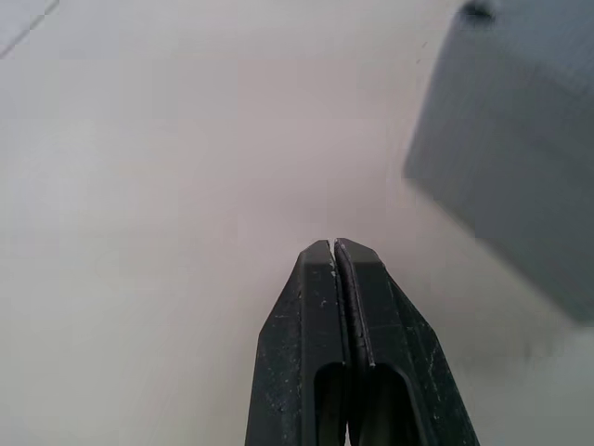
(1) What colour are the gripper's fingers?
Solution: The gripper's fingers are black.
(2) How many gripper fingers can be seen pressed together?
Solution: Two
(3) Is it the spot at <365, 424> or the point seen at <510, 195> that's farther from the camera?
Solution: The point seen at <510, 195>
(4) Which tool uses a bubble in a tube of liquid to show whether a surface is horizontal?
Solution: A spirit level
(5) How much distance separates the camera from the spot at <405, 296> in inches?
Solution: 2.8 in
(6) Looking at this photo, what's the depth of the spot at <349, 252> in inches?
Solution: 3.1 in
(7) Compute the norm of the vector from the point seen at <510, 195> to the spot at <405, 296>. Give it in inches.
Solution: 1.5 in
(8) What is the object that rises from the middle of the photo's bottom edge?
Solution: A robot gripper
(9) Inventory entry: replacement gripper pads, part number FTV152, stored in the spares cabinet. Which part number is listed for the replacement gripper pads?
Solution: The part number listed for the replacement gripper pads is FTV152.
